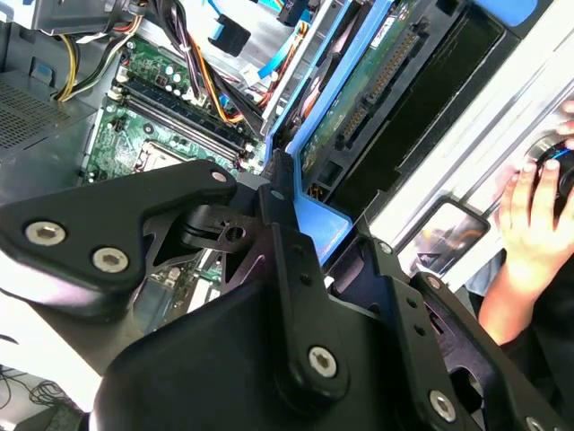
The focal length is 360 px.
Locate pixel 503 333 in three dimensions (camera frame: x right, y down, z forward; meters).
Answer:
(0.350, 0.193, 0.565)

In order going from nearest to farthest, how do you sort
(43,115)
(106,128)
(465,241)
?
(43,115) < (106,128) < (465,241)

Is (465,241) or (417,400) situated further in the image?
(465,241)

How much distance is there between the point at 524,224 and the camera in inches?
15.89

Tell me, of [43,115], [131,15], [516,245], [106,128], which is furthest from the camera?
[516,245]

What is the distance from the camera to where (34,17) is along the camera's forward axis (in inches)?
8.27

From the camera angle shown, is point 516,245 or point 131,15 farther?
point 516,245

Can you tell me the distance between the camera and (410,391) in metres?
0.068

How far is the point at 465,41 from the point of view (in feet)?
0.362

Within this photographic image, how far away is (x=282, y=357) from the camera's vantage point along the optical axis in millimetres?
63

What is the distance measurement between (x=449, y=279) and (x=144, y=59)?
47.1 centimetres

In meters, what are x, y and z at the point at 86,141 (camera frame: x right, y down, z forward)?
(-0.228, -0.082, 0.403)

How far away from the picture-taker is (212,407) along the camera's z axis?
0.180ft

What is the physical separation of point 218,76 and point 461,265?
0.395m

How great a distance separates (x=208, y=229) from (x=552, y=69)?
426 mm

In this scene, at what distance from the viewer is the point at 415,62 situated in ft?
0.377

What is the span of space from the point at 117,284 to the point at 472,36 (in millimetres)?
120

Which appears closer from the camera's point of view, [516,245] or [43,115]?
[43,115]

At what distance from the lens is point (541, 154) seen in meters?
0.392

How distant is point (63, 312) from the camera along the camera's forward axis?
0.063 m

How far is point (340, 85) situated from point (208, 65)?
0.696ft

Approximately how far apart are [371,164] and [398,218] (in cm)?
34.8

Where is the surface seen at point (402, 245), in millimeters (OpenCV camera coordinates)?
(154, 43, 470)
